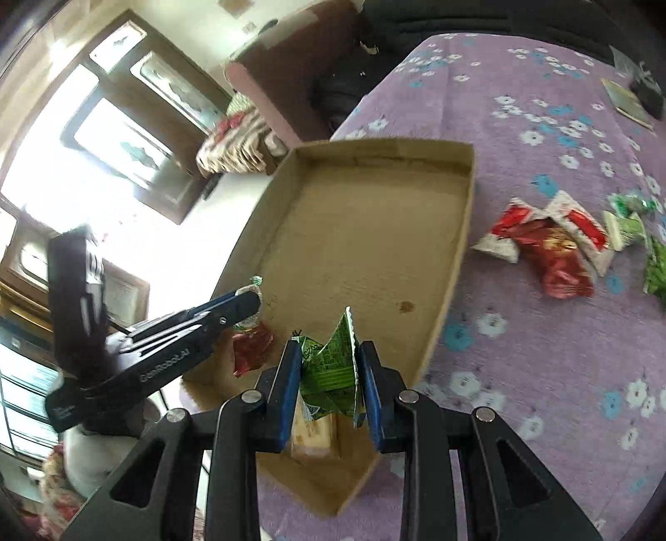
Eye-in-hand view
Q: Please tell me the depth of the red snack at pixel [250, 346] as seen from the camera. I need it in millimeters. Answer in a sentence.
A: The camera is separated from the red snack at pixel [250, 346] by 199 millimeters.
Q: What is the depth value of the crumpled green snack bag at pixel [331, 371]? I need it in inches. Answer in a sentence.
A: In this image, the depth of the crumpled green snack bag at pixel [331, 371] is roughly 4.3 inches.
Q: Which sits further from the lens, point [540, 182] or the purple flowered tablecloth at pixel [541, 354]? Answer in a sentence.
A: Comparing the purple flowered tablecloth at pixel [541, 354] with point [540, 182], the object at greater depth is point [540, 182].
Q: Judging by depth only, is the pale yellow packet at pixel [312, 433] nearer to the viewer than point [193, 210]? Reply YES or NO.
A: YES
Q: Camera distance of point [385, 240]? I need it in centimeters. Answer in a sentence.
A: The estimated depth of point [385, 240] from the camera is 21.2 centimeters.
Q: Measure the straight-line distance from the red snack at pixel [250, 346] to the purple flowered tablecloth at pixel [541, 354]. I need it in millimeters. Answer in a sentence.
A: The segment joining the red snack at pixel [250, 346] and the purple flowered tablecloth at pixel [541, 354] has a length of 221 millimeters.
